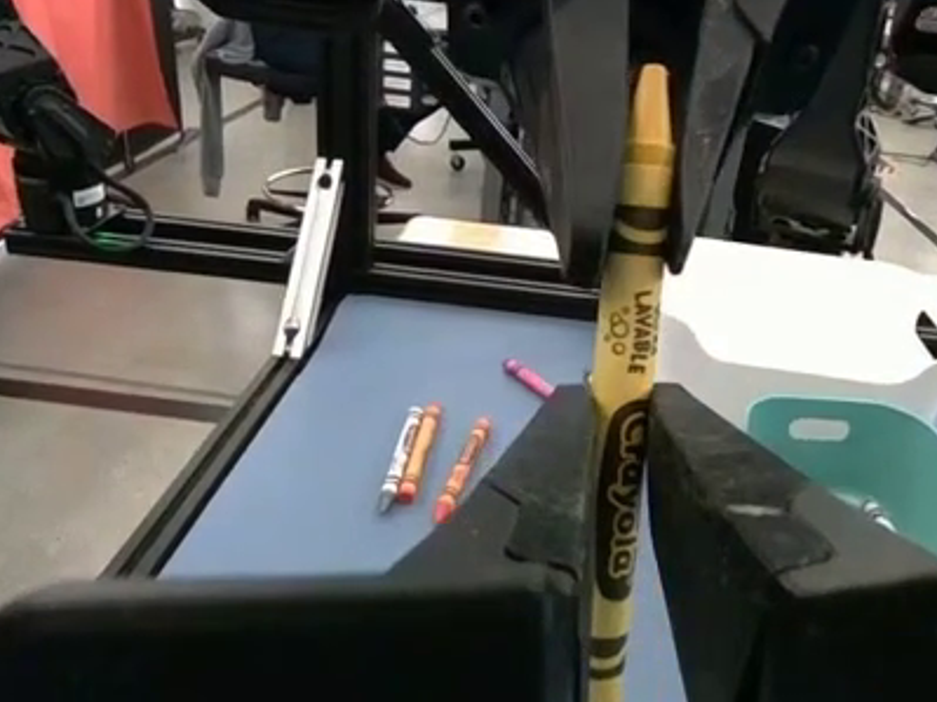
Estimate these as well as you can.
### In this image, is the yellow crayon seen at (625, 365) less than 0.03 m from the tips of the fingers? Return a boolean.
true

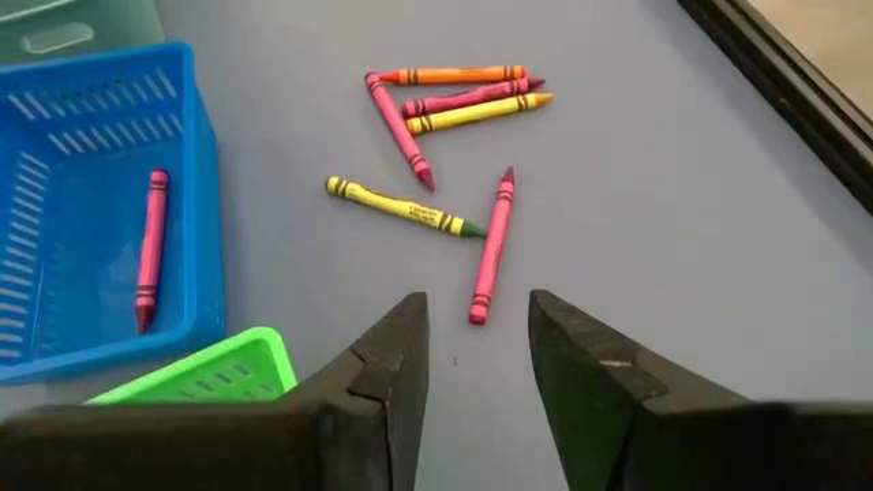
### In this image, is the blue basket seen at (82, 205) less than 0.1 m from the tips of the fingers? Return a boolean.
false

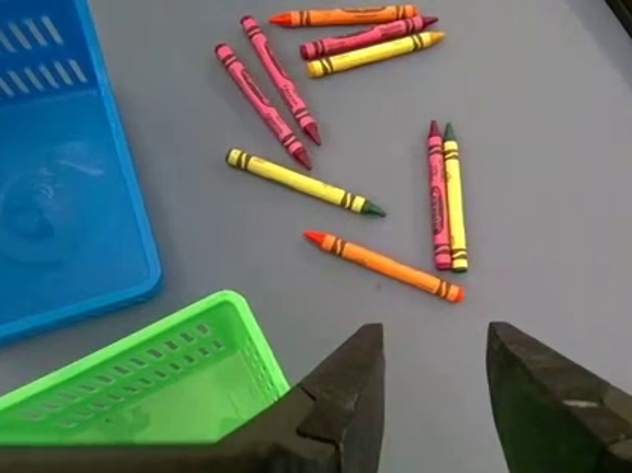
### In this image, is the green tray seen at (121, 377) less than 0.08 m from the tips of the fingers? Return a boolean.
false

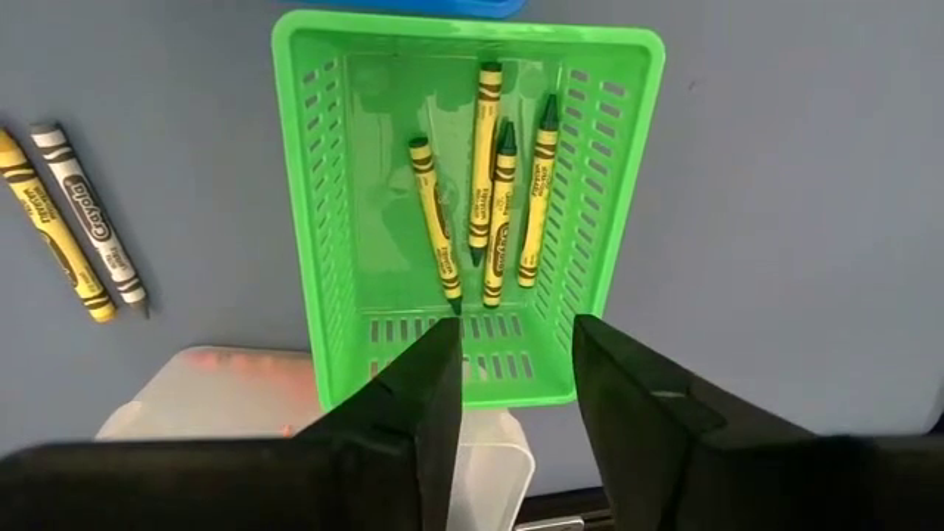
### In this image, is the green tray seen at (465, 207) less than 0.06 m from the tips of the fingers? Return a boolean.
false

